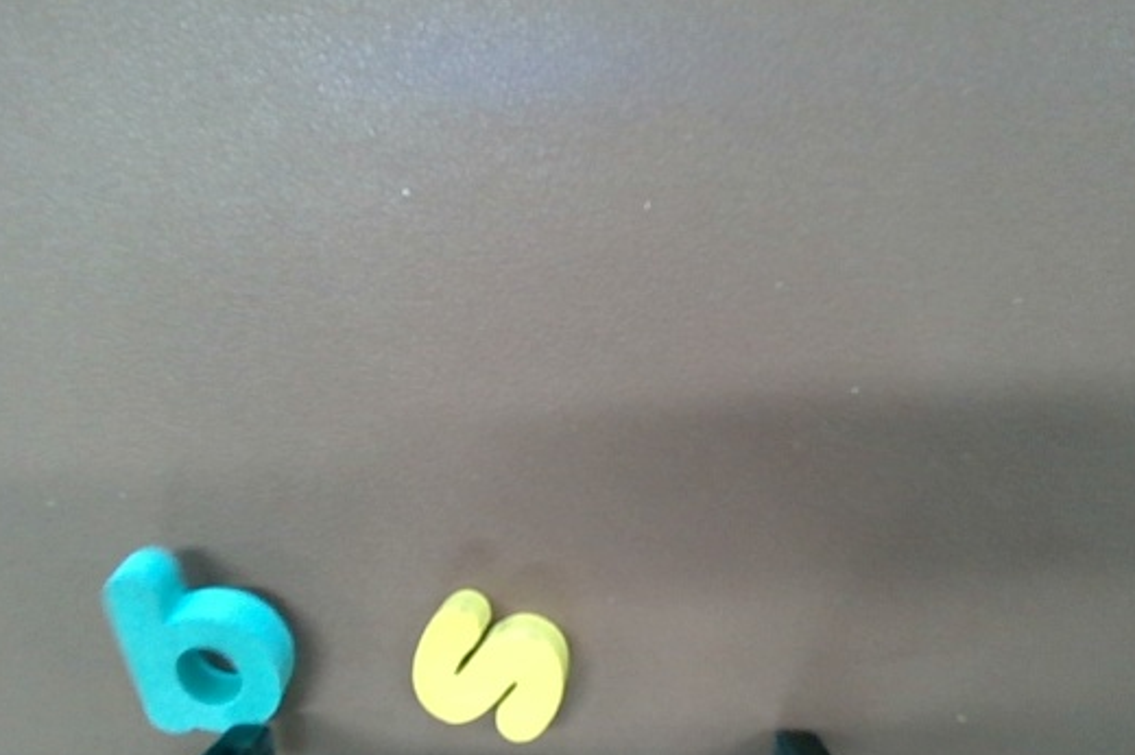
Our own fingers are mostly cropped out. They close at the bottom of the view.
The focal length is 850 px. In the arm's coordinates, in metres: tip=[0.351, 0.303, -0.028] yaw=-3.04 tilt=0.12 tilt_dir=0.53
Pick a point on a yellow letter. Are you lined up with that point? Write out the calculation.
Yellow letter: pixel (474, 670)
Spot straight below the gripper: (532, 742)
Error right in the picture: about -0.005 m
Error up in the picture: about 0.026 m
Picture right, in the arm's axes = (cos(yaw), sin(yaw)) = (cos(-3.04), sin(-3.04)) = (-0.995, -0.101)
Picture up, in the arm's axes = (-sin(yaw), cos(yaw)) = (0.101, -0.995)
Move = error right * picture right + error up * picture up = -0.005 * (-0.995, -0.101) + 0.026 * (0.101, -0.995) = (0.008, -0.025) m
New position = tip + move = (0.351, 0.303) + (0.008, -0.025) = (0.359, 0.278) m
Distance to move = sqrt(0.008^2 + (-0.025)^2) = 0.026 m
Lined up (within 0.02 m)? 0.026 >= 0.02, so no
